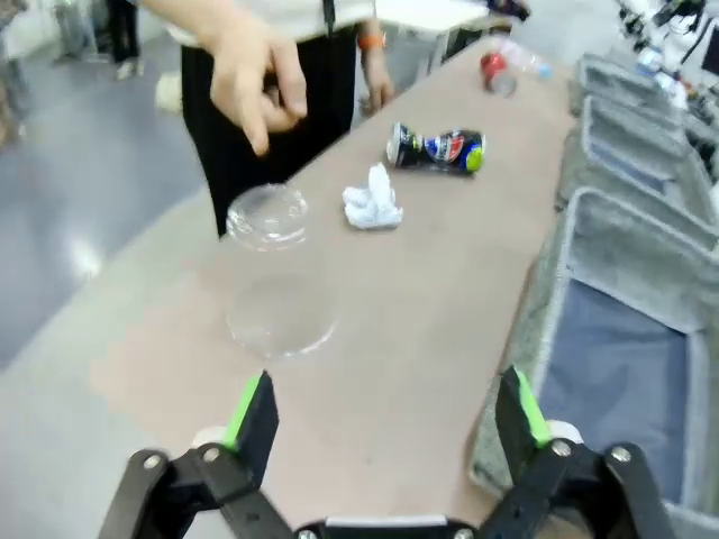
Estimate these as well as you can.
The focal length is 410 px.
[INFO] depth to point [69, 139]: 86 inches.
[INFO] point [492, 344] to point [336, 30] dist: 22 inches.
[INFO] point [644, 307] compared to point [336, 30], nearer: Point [644, 307].
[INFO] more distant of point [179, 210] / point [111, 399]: Point [179, 210].
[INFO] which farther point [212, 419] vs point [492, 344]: Point [492, 344].
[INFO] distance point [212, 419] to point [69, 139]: 114 inches.
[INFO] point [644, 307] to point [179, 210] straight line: 73 inches.
